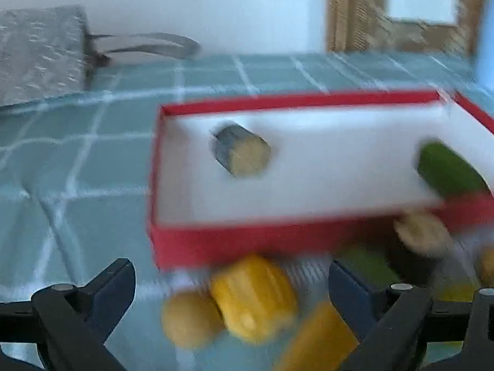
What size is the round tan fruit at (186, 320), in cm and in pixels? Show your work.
Real size ≈ 2.9 cm
Endpoints: (163, 332), (217, 305)
Apparent size = √((217 − 163)² + (332 − 305)²) = 60 px
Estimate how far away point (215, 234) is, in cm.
21.9
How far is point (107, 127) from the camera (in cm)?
41.3
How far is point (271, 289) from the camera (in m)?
0.195
